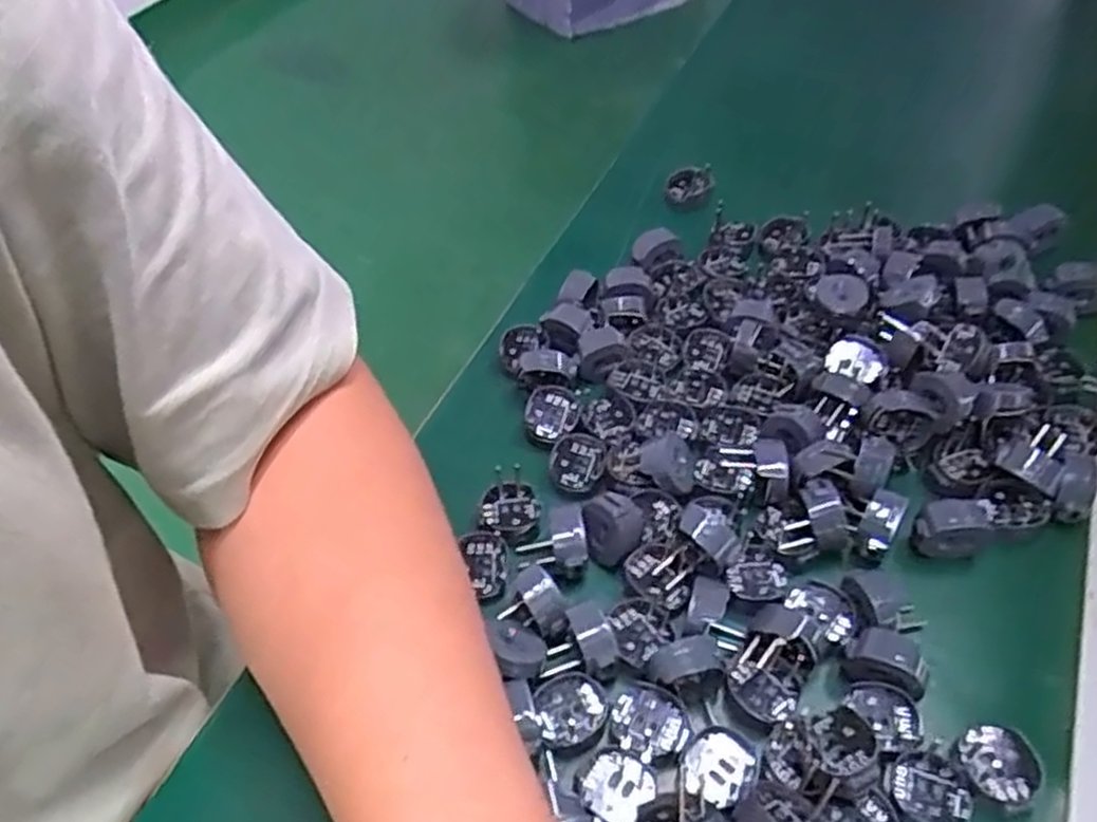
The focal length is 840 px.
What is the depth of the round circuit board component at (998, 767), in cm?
29.0
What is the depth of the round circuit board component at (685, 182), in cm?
52.1
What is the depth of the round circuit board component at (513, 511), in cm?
36.7
